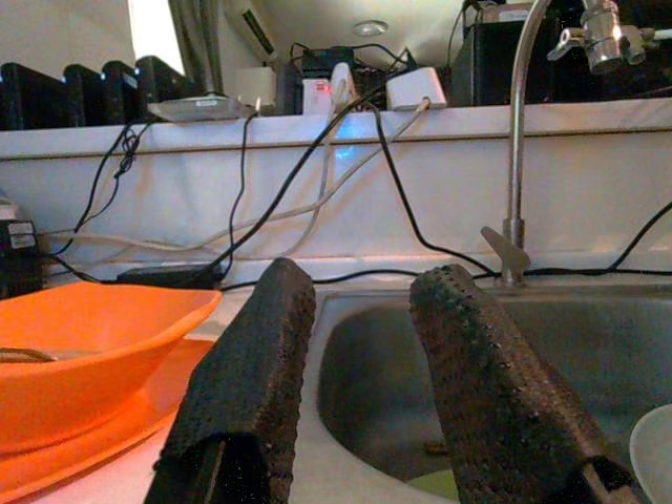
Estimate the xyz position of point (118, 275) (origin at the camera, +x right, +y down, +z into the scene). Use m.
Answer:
(-0.290, 0.039, 0.561)

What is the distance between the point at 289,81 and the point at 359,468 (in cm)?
56.1

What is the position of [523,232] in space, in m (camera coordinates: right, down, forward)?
(0.236, -0.018, 0.528)

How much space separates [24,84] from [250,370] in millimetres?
784

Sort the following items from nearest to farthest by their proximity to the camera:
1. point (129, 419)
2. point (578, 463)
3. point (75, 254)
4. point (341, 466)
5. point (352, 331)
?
point (578, 463)
point (341, 466)
point (129, 419)
point (352, 331)
point (75, 254)

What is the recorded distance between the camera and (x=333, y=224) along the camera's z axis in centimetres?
59.6

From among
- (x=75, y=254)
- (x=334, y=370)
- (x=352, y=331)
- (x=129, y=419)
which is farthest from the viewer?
(x=75, y=254)

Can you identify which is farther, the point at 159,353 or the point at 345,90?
the point at 345,90

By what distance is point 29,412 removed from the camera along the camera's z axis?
0.179 m

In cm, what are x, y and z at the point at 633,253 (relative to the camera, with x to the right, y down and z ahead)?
(41.0, 1.0, 57.7)

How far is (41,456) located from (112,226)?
480mm

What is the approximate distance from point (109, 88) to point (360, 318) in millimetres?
517

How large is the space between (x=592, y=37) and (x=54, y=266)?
0.699 metres

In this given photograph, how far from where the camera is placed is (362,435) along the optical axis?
0.466 m

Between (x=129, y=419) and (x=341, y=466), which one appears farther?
(x=129, y=419)

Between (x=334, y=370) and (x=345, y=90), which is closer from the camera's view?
(x=334, y=370)

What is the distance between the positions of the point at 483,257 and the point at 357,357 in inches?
9.14

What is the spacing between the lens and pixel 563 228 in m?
0.582

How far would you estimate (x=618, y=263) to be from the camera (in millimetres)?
564

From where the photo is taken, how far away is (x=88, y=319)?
0.309 metres

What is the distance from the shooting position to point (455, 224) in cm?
58.1

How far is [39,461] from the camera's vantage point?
7.70 inches

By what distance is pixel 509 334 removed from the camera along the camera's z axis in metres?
0.071
